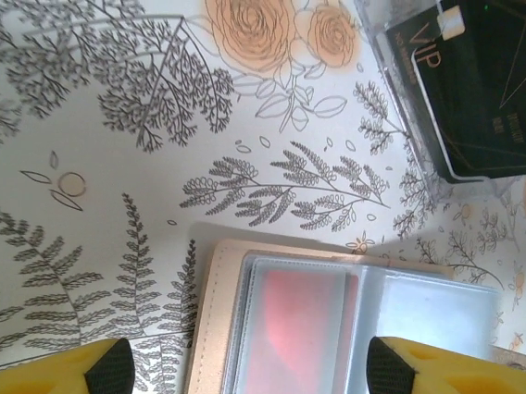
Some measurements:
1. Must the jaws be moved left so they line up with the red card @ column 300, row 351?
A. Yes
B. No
B
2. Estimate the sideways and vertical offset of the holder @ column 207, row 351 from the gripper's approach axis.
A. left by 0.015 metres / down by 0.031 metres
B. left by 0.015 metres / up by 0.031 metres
A
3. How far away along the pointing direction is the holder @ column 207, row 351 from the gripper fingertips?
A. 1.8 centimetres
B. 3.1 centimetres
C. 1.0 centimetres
B
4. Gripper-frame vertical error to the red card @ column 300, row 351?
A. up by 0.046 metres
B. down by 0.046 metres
B
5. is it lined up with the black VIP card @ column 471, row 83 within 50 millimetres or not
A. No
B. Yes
A
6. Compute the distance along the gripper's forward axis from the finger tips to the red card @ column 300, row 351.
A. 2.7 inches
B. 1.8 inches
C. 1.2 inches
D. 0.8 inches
B
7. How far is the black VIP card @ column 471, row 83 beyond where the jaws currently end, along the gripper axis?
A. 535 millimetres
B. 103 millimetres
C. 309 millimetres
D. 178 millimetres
B
